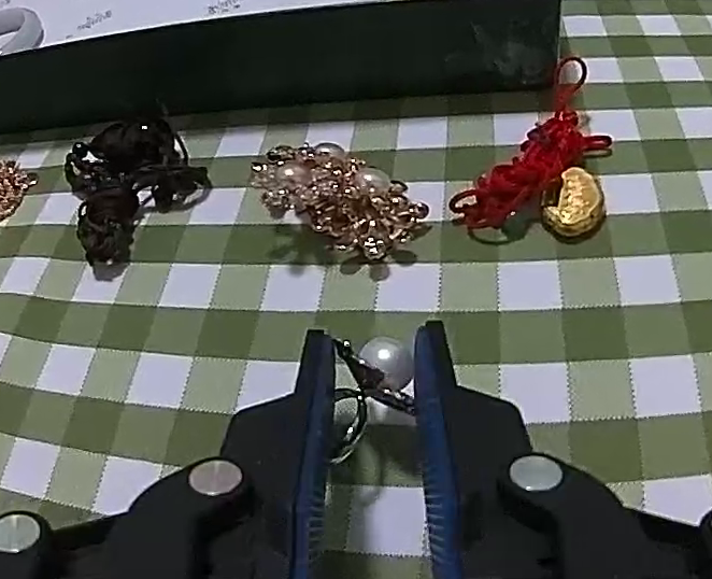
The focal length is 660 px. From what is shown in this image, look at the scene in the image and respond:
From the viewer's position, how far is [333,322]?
155 millimetres

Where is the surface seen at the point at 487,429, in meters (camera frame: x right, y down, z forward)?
(0.019, 0.020, 0.092)

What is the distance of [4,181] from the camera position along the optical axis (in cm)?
21.2

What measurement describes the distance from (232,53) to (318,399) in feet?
0.44

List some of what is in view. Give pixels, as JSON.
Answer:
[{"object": "pearl ring", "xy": [381, 359]}]

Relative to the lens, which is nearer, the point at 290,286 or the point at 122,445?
the point at 122,445

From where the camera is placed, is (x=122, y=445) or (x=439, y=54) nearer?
(x=122, y=445)

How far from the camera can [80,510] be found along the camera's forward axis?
13.4 centimetres

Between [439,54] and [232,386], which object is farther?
[439,54]

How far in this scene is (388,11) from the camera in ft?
0.58

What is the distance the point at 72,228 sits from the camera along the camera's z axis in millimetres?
192

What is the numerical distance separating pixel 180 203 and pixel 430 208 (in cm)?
7.5

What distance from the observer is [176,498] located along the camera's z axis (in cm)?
7.7

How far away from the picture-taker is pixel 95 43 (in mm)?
193

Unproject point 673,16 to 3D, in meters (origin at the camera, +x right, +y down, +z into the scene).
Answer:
(0.119, -0.098, 0.210)

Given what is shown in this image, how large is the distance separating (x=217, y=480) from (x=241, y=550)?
1.0 centimetres

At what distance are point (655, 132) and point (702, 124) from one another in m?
0.02

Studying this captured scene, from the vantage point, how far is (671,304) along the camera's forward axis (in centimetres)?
14.1
